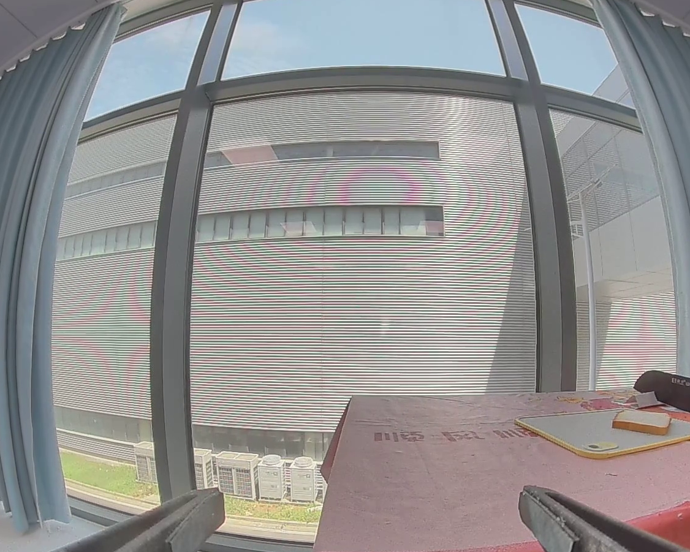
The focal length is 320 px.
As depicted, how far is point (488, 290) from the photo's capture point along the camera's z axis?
45.89 inches

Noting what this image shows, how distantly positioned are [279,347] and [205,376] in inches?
13.46

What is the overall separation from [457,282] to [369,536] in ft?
3.667

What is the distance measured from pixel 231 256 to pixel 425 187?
32.41 inches

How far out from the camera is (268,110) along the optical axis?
1.397 metres

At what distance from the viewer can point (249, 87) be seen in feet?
4.493

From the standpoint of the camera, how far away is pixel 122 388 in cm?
118.1

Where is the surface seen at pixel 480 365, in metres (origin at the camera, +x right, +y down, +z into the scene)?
(0.514, 0.325, 1.113)

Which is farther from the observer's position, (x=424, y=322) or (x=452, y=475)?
(x=424, y=322)

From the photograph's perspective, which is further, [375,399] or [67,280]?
[67,280]

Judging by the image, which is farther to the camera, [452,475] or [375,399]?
[375,399]

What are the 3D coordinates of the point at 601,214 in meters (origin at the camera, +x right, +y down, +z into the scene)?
(1.109, -0.316, 1.170)

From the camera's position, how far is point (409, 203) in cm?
125.6

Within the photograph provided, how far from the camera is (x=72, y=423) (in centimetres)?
118.0

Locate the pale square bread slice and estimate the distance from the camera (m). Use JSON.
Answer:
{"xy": [641, 422], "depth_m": 0.297}

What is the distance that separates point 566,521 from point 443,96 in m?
1.613

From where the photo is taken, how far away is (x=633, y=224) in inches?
45.06

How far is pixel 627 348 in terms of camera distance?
1047 mm
